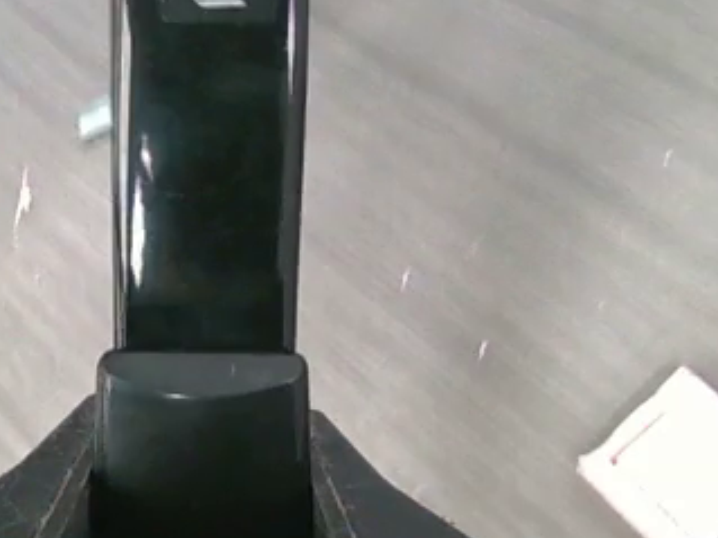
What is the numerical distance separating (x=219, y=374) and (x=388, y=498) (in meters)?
0.026

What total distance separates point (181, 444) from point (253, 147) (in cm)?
3.8

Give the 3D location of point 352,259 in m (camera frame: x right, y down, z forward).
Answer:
(-0.003, -0.003, 0.303)

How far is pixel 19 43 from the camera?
0.374 metres

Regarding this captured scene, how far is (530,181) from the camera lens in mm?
291

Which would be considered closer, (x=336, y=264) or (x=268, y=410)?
(x=268, y=410)

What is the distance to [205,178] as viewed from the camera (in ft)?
0.362

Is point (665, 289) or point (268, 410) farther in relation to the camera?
point (665, 289)

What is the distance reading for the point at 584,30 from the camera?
298 mm

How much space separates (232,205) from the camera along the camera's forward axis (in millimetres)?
112

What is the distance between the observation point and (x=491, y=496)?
27.1cm

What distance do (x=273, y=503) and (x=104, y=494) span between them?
0.070ft

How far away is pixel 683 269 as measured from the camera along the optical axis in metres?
0.272

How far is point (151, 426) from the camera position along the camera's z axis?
0.106 m

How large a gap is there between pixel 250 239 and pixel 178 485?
0.032 meters

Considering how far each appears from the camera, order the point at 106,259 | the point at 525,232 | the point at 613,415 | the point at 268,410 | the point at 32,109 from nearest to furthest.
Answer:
the point at 268,410 < the point at 613,415 < the point at 525,232 < the point at 106,259 < the point at 32,109

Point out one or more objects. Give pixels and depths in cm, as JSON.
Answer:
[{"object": "red-and-white staple box", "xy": [712, 485], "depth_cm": 24.6}]

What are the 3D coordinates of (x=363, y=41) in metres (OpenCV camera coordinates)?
(0.001, -0.080, 0.322)
